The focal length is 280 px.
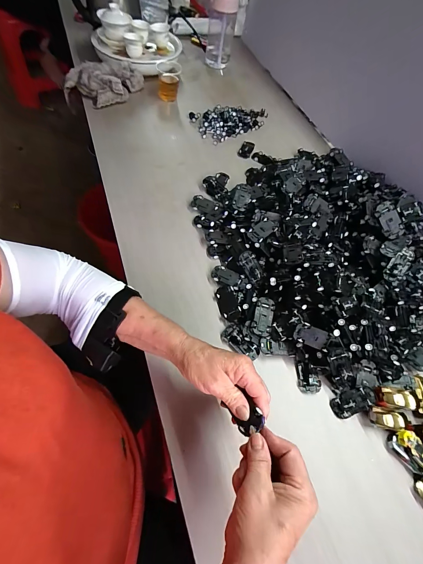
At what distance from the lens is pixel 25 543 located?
17.7 cm

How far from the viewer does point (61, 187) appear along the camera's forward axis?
5.048ft

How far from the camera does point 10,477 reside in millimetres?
188

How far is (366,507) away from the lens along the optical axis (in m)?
0.353

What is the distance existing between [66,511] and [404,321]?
0.517 meters

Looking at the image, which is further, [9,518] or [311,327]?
[311,327]

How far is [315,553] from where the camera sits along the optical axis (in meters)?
0.331

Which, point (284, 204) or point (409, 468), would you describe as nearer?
point (409, 468)

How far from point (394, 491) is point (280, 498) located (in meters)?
0.234

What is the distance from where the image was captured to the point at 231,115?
0.718 meters

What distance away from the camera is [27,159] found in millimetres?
1604

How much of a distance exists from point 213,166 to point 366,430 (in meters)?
0.583

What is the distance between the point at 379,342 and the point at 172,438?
13.39 inches

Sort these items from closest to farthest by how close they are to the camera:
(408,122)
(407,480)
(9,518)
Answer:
(9,518)
(407,480)
(408,122)

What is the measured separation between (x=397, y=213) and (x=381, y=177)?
187 millimetres

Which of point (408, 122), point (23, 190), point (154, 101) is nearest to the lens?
point (408, 122)

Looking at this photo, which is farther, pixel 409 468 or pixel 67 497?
pixel 409 468

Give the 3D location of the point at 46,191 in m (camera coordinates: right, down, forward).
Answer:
(-0.897, -0.493, 1.507)

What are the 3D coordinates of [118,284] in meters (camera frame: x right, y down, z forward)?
(-0.125, 0.004, 0.374)

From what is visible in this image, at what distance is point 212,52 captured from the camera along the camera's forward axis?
2.789 feet

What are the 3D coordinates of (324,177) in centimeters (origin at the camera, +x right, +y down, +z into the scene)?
(23.1, -21.4, 56.7)

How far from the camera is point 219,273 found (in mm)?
492

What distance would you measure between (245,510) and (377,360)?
1.016 feet
